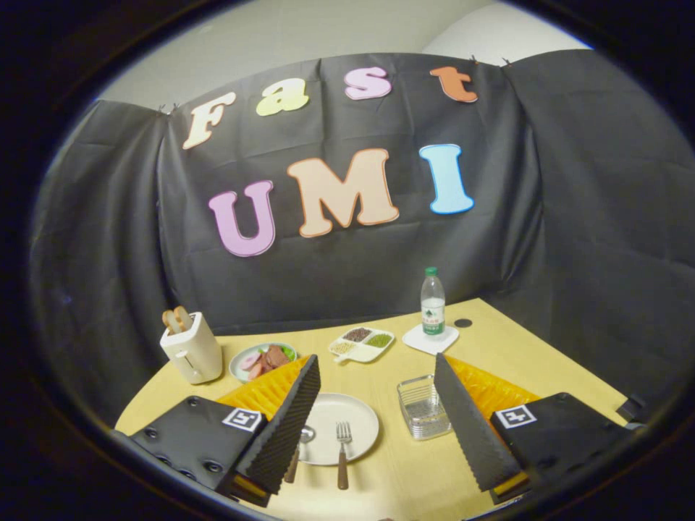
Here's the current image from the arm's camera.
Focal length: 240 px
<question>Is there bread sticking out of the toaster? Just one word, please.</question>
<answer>Yes</answer>
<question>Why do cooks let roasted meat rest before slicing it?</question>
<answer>Resting helps the meat hold on to its juices when it is cut.</answer>
<question>How far would I have to move to get from the white round plate located at (354,416) to the divided snack tray located at (361,343) in a straight line, in inches? Roughly is fine. Answer in JSON.</question>
<answer>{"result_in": 12}</answer>
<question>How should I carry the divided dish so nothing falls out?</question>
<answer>Keep it level</answer>
<question>What's the distance from my viewpoint to the white round plate located at (354,416), in inches? Roughly is fine. Answer in JSON.</question>
<answer>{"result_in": 14}</answer>
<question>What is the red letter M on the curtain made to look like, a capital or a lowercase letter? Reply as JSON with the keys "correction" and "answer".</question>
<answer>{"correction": "The M is peach-coloured, not red", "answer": "capital"}</answer>
<question>Does the divided snack tray located at (361,343) lie farther from the camera than the cream toaster located at (191,347)? Answer in JSON.</question>
<answer>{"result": true}</answer>
<question>distance from the cream toaster located at (191,347) to pixel (447,399), in inches? Roughly is fine. Answer in JSON.</question>
<answer>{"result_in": 24}</answer>
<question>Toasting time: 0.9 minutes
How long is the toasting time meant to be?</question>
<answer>0.9 minutes</answer>
